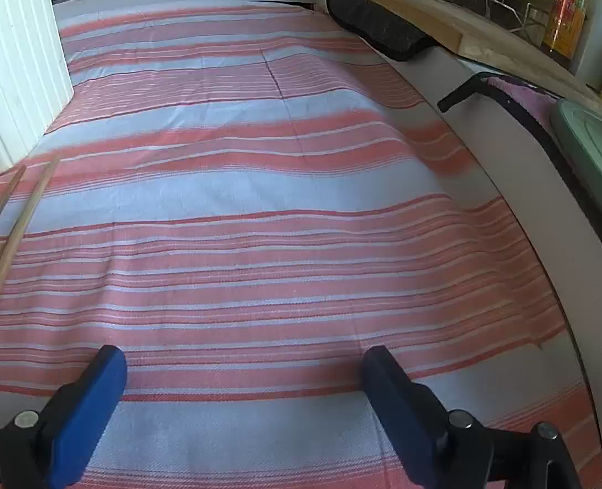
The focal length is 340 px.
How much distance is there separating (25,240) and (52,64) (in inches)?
6.12

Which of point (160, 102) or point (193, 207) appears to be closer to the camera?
point (193, 207)

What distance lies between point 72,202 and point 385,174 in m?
0.17

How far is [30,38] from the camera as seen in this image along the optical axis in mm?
145

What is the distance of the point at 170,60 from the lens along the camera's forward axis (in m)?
0.27

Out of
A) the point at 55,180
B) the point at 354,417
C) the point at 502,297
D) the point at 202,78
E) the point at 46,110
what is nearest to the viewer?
the point at 354,417

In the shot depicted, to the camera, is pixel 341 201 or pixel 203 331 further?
pixel 341 201

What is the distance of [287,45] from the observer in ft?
0.99

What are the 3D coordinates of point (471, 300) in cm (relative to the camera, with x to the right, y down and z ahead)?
(7.6, 2.3, 13.5)

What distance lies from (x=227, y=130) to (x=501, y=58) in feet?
0.67

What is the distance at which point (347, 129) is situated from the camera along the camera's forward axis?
201 millimetres

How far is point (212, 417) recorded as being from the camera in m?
0.10

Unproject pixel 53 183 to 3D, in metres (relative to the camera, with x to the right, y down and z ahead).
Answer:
(-0.139, -0.037, 0.155)

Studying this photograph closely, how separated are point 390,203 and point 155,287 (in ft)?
0.38

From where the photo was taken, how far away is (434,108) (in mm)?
232

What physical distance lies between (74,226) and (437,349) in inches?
6.77

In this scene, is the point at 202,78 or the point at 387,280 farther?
the point at 202,78

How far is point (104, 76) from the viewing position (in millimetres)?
246

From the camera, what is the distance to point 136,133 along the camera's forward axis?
0.19m

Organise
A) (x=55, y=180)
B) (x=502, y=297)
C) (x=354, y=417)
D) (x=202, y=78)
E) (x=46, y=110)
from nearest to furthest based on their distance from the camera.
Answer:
1. (x=354, y=417)
2. (x=502, y=297)
3. (x=55, y=180)
4. (x=46, y=110)
5. (x=202, y=78)

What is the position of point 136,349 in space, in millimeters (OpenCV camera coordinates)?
(-58, 38, 108)

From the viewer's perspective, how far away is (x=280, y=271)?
5.42 inches

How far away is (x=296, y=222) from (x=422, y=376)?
0.280 ft
